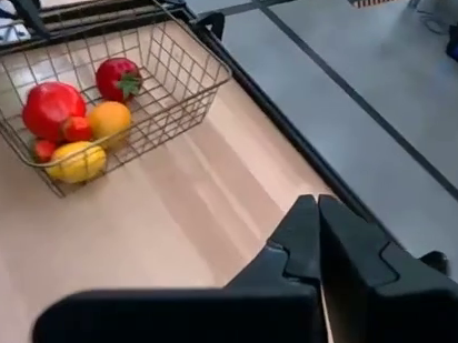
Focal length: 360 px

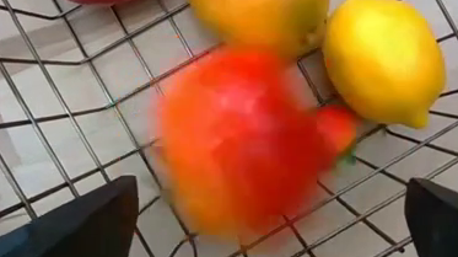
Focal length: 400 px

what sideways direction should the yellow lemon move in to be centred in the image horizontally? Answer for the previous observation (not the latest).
right

